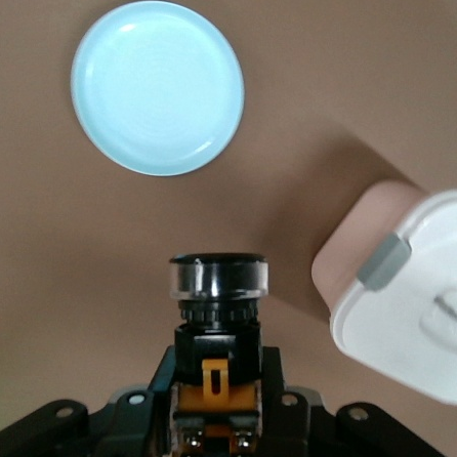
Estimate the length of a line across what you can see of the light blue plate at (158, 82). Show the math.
Real span ≈ 18.8 cm
Edge pixels: (71, 88), (243, 88)
Apparent span = 243 − 71 = 172 px
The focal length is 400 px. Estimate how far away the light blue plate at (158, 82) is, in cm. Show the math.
Depth = focal length × real span ÷ apparent span = 400 × 18.8 ÷ 172 = 43.7 cm
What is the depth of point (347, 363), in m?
0.70
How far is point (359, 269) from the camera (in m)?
0.45
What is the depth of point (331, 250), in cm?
55.5
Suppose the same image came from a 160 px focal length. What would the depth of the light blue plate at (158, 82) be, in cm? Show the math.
Depth = focal length × real span ÷ apparent span = 160 × 18.8 ÷ 172 = 17.5 cm
